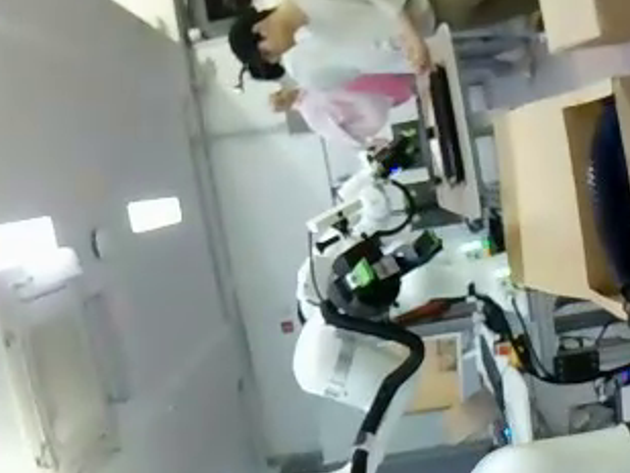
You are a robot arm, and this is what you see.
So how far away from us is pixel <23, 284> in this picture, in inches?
Depth: 106.6 in.

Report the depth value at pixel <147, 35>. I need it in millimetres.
Estimated at 4768 mm.

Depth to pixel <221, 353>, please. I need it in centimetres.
About 491.7 cm from the camera.

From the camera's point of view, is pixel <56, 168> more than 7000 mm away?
no

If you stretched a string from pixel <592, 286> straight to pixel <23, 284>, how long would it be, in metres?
It's about 2.370 m.

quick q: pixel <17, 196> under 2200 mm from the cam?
no

